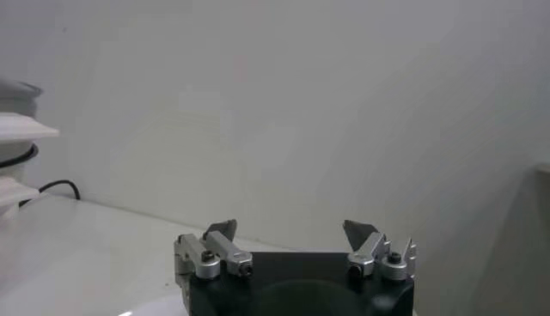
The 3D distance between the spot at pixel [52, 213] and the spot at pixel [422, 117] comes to 67.2 cm.
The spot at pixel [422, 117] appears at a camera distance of 50.8 cm.
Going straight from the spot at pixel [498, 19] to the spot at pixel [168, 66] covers 58.3 cm.
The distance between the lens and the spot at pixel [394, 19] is 48.5 cm.
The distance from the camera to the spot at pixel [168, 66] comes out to 54.1 cm.
